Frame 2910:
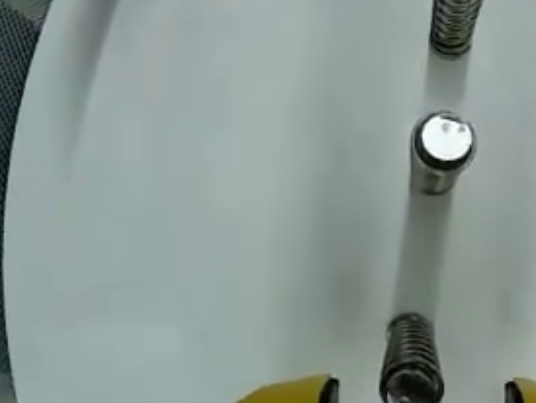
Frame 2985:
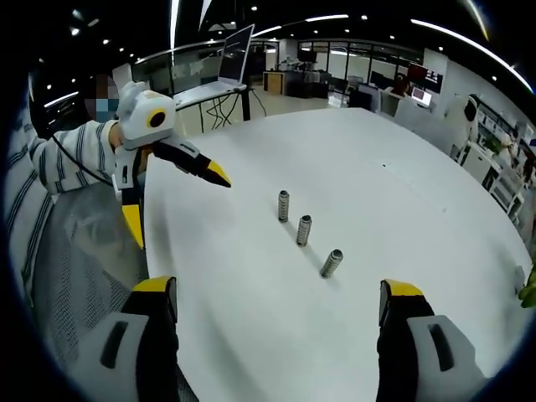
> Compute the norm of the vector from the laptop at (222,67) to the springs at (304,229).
The distance is about 81.8 cm.
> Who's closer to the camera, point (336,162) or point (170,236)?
Point (170,236) is closest.
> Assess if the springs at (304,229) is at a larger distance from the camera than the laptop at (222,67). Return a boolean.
false
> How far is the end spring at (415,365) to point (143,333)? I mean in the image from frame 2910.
~12.5 cm
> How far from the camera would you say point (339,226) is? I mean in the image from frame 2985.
The camera is 28.2 cm from point (339,226).
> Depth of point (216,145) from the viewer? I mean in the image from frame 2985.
Its depth is about 49.2 cm.
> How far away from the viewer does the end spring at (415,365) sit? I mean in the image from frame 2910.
9.1 cm or so.
